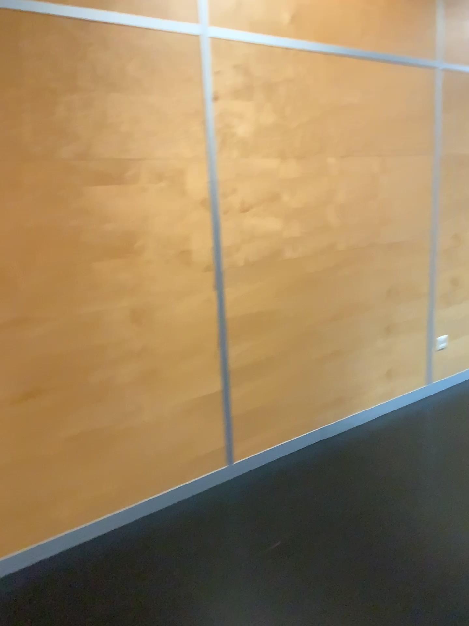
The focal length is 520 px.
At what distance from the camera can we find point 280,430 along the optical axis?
283 cm

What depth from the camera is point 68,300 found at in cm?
202

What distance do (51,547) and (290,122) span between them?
7.20ft

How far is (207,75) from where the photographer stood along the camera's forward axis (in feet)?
7.40

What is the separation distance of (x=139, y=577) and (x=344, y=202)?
207cm

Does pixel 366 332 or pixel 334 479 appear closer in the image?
pixel 334 479

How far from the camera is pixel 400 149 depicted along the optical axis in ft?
10.2

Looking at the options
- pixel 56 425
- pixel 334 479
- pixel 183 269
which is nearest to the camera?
pixel 56 425

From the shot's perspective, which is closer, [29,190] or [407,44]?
[29,190]

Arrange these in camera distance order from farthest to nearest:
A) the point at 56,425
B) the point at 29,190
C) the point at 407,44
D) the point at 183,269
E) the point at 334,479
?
1. the point at 407,44
2. the point at 334,479
3. the point at 183,269
4. the point at 56,425
5. the point at 29,190

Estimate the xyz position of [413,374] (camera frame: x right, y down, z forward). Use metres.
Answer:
(1.21, 0.46, 3.50)

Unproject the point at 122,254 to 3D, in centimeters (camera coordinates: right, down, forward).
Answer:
(-46, -21, 213)

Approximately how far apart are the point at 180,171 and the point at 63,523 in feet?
5.09

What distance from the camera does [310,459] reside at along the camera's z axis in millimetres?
2820

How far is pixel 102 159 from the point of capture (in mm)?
2029

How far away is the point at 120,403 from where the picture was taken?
2.22 meters

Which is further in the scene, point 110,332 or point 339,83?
point 339,83

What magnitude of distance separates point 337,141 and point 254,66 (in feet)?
2.11

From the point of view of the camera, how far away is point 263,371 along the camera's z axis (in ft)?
8.85

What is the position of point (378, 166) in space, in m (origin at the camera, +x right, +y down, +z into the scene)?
(0.84, -0.81, 3.01)

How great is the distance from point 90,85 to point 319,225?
1.36m

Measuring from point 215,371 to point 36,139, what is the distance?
1278 millimetres

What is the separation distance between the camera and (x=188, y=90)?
221cm
